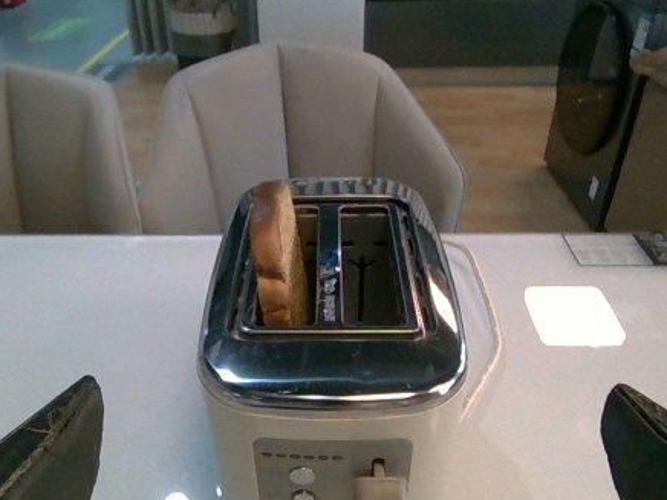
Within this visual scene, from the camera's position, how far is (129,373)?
0.580 meters

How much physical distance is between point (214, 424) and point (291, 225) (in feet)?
0.481

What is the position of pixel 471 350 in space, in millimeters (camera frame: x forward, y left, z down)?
(612, -137, 101)

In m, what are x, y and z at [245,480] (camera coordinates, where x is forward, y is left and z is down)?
(0.342, 0.050, 0.132)

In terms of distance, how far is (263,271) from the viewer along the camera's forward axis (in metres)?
0.369

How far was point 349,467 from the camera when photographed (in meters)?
0.327

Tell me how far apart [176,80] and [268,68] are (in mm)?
143

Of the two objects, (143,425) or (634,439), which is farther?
(143,425)

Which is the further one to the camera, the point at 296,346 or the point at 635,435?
the point at 296,346

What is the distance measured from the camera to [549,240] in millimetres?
794

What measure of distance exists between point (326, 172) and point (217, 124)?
0.187 meters

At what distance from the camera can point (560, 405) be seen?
55.4 cm

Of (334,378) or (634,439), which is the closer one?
(634,439)

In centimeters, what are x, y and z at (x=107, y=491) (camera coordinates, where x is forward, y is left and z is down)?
(46.4, 17.8, 19.1)

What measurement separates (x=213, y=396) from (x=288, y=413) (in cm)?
4.2

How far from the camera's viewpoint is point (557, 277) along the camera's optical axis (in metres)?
0.724

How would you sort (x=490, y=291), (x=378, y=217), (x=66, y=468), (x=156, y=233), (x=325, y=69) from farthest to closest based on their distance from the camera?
(x=325, y=69) > (x=156, y=233) > (x=490, y=291) > (x=378, y=217) > (x=66, y=468)

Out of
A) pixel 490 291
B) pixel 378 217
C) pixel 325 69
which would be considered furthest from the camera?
pixel 325 69

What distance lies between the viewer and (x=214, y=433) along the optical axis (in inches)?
13.24

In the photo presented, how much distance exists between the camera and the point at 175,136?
0.881 metres

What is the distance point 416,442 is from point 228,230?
210 millimetres

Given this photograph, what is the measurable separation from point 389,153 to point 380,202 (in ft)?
1.685

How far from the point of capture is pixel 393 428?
0.313 metres
